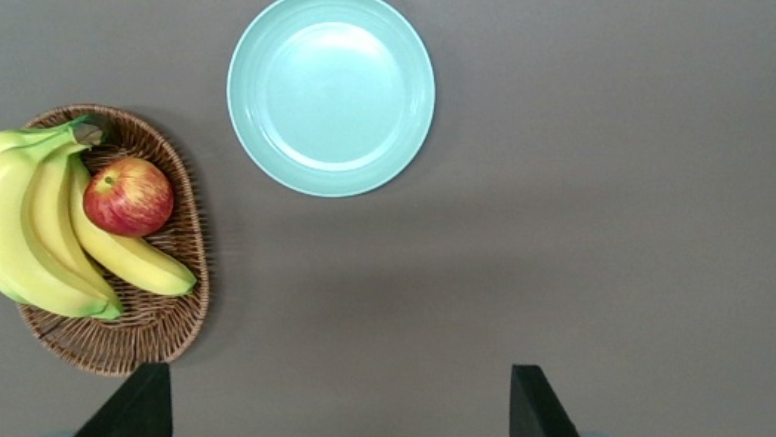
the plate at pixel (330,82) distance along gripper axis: 40.2 cm
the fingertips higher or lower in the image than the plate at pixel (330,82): lower
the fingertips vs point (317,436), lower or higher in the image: higher
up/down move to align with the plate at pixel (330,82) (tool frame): 10.2 cm up
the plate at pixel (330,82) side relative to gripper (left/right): left
